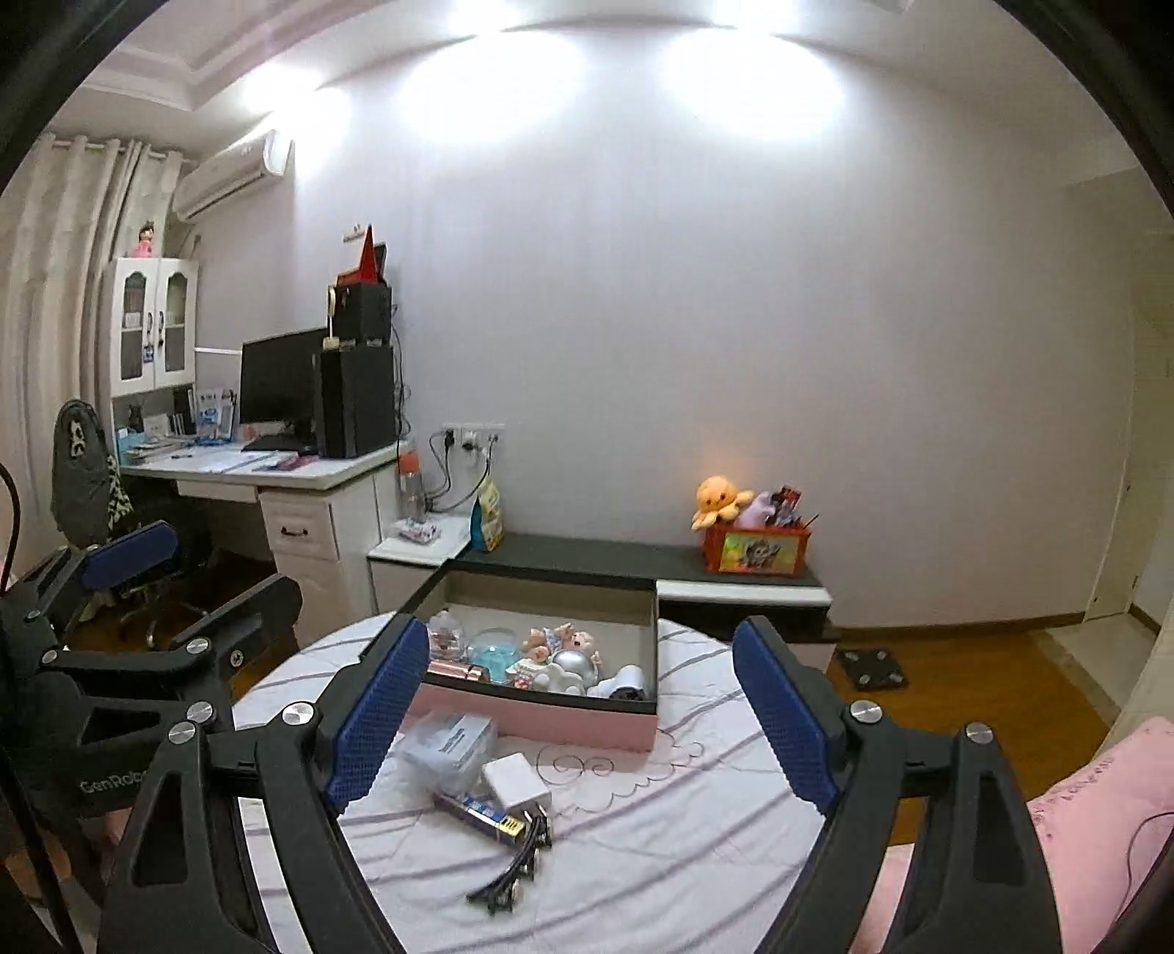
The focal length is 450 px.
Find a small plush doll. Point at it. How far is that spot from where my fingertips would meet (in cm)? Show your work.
Where the fingertips would meet: pixel (580, 627), depth: about 12.9 cm
Small plush doll: pixel (719, 501), depth: about 135.2 cm
Forward = object depth - fingertip depth = 135.2 - 12.9 = 122.3 cm
Right of the fingertips: about 43.9 cm
Down from the fingertips: about -4.0 cm
Total distance = sqrt(forward^2 + right^2 + down^2) = sqrt(122.3^2 + 43.9^2 + (-4.0)^2) = 130.0 cm
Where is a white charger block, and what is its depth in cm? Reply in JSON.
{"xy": [511, 776], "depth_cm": 30.1}
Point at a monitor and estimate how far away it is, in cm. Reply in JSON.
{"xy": [275, 365], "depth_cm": 144.0}
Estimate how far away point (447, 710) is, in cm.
35.5
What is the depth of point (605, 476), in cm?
155.0
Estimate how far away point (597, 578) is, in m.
0.56
